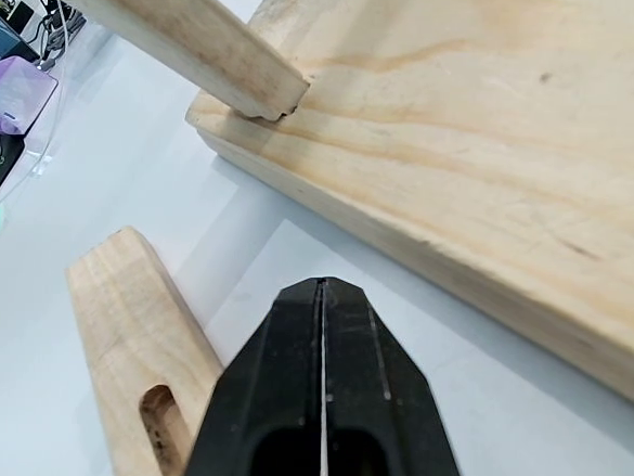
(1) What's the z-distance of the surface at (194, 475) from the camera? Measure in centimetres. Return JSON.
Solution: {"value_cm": 4.5}
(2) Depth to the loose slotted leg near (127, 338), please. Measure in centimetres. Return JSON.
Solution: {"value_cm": 12.1}
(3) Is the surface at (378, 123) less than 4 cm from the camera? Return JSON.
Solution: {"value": false}
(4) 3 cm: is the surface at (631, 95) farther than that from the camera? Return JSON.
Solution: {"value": true}
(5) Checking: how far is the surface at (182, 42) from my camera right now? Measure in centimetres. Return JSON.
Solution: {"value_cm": 9.5}
